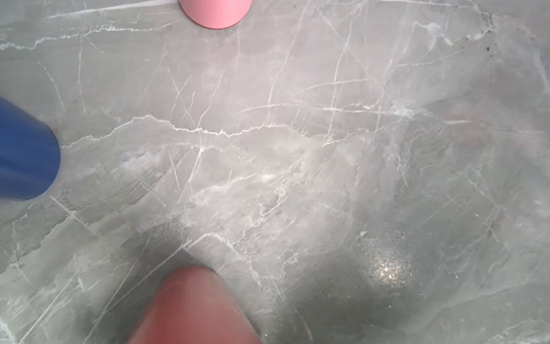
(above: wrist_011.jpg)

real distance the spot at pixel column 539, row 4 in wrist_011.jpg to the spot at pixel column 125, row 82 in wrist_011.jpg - 0.352 meters
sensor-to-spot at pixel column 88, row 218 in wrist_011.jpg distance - 0.216 meters
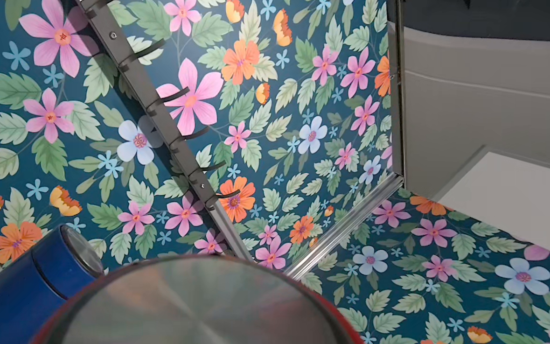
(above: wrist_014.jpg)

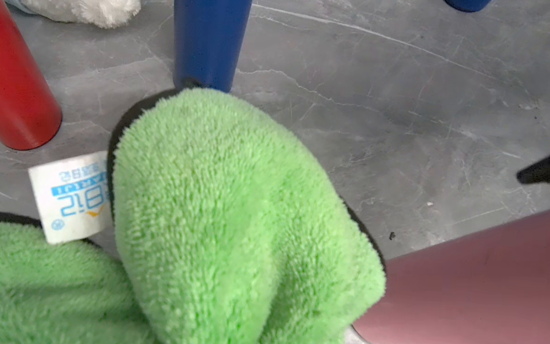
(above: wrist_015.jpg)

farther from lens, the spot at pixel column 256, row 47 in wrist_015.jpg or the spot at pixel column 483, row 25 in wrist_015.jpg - the spot at pixel column 483, row 25 in wrist_015.jpg
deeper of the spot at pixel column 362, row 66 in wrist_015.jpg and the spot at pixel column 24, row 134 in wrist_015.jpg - the spot at pixel column 362, row 66 in wrist_015.jpg
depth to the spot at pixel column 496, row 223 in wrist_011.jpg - 0.304 meters
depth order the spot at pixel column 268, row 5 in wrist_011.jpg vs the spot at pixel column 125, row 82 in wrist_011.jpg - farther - the spot at pixel column 268, row 5 in wrist_011.jpg
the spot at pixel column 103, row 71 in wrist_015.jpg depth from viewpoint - 0.317 meters
